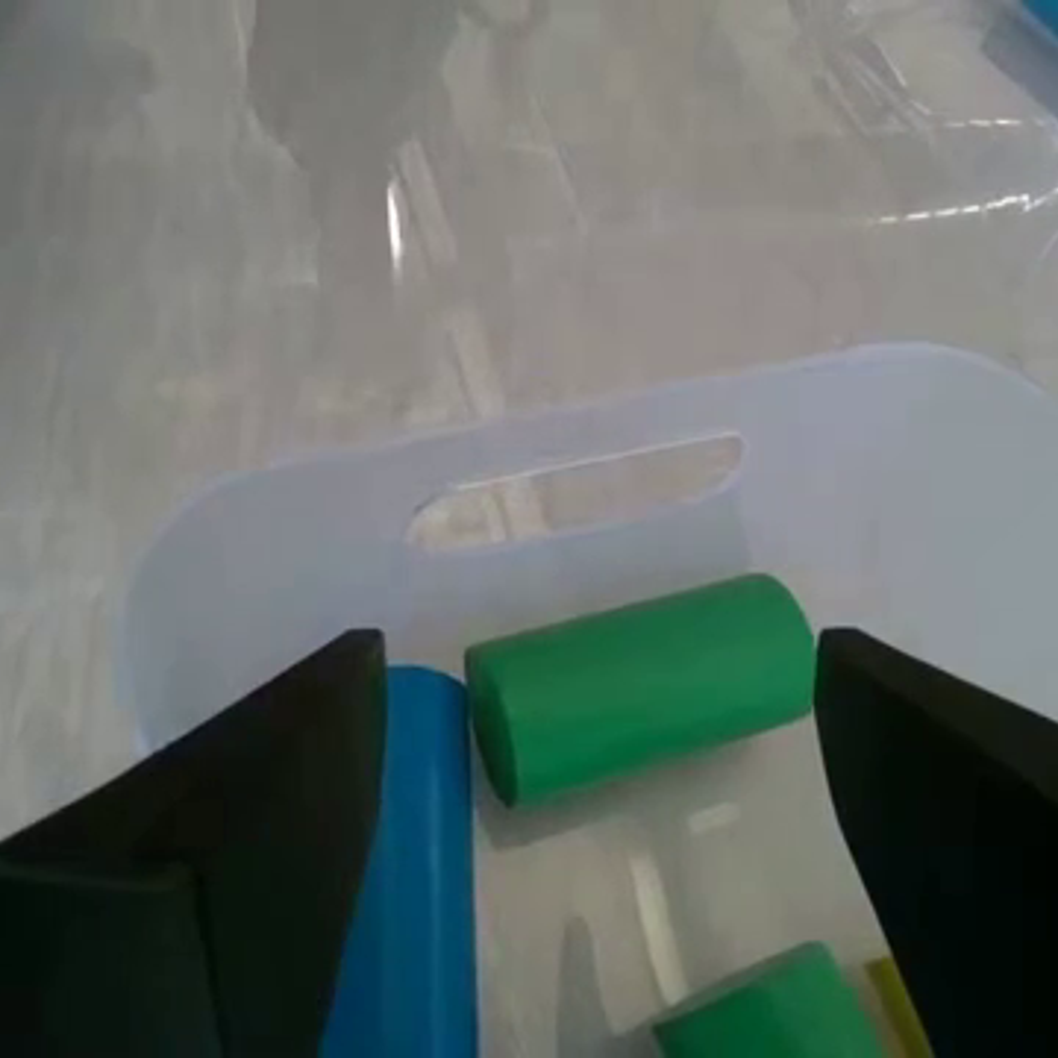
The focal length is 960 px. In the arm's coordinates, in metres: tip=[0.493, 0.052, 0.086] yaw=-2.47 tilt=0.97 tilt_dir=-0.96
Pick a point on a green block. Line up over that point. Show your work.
Green block: pixel (783, 1012)
Spot straight below the gripper: (519, 887)
Error right in the image ≈ 0.036 m
Error up in the image ≈ -0.025 m
Image right, in the arm's axes = (cos(yaw), sin(yaw)) = (cos(-2.47), sin(-2.47)) = (-0.783, -0.622)
Image up, in the arm's axes = (-sin(yaw), cos(yaw)) = (0.622, -0.783)
Move = error right × image right + error up × image up = 0.036 × (-0.783, -0.622) + (-0.025) × (0.622, -0.783) = (-0.044, -0.003) m
Goal = tip + move = (0.493, 0.052) + (-0.044, -0.003) = (0.449, 0.049) m
Distance to move = √((-0.044)² + (-0.003)²) = 0.044 m
Lined up before moving (within 0.02 m)? 0.044 ≥ 0.02, so no
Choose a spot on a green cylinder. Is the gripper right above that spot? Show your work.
Green cylinder: pixel (606, 692)
Spot straight below the gripper: (519, 887)
Error right in the image ≈ 0.012 m
Error up in the image ≈ 0.025 m
Image right, in the arm's axes = (cos(yaw), sin(yaw)) = (cos(-2.47), sin(-2.47)) = (-0.783, -0.622)
Image up, in the arm's axes = (-sin(yaw), cos(yaw)) = (0.622, -0.783)
Move = error right × image right + error up × image up = 0.012 × (-0.783, -0.622) + 0.025 × (0.622, -0.783) = (0.006, -0.027) m
Goal = tip + move = (0.493, 0.052) + (0.006, -0.027) = (0.499, 0.025) m
Distance to move = √(0.006² + (-0.027)²) = 0.028 m
Lined up (within 0.02 m)? 0.028 ≥ 0.02, so no
